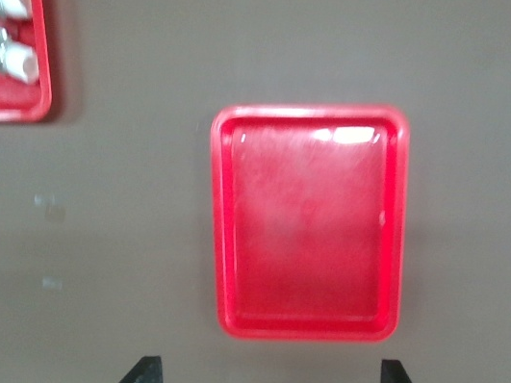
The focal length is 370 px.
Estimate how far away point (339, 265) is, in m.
0.555
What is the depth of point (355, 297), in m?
0.563
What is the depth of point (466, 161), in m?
0.519
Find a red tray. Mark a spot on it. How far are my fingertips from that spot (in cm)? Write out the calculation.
Where the fingertips would meet: pixel (275, 367), depth ≈ 16.4 cm
Red tray: pixel (309, 179), depth ≈ 53.4 cm
Ahead = object depth - fingertip depth = 53.4 - 16.4 = 37.0 cm
Right of the fingertips ≈ 2.4 cm
Down from the fingertips ≈ -13.4 cm
Distance = √(ahead² + right² + down²) = √(37.0² + 2.4² + (-13.4)²) = 39.4 cm
